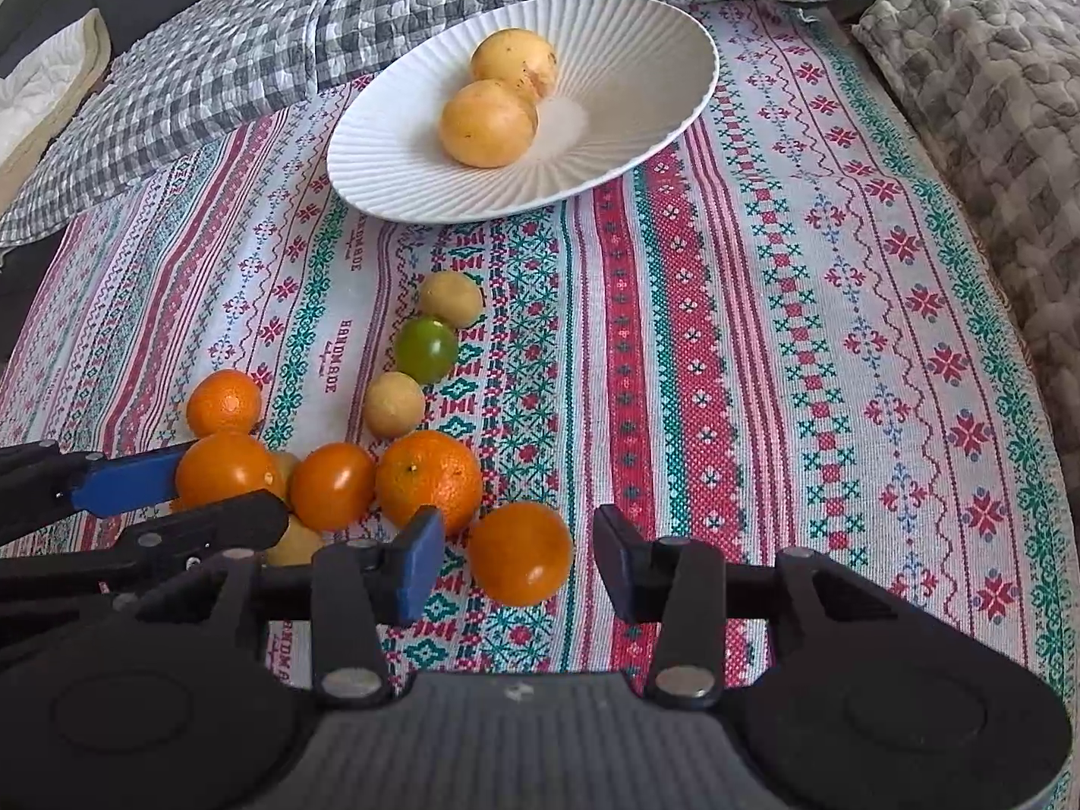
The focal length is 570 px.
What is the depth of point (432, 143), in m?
0.297
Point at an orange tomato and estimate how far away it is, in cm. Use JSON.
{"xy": [333, 480], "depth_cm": 20.0}
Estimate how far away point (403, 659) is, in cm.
17.7
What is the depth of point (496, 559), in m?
0.150
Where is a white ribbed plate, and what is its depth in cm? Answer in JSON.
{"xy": [637, 65], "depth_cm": 26.7}
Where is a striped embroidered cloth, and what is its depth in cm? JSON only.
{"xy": [759, 342], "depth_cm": 19.7}
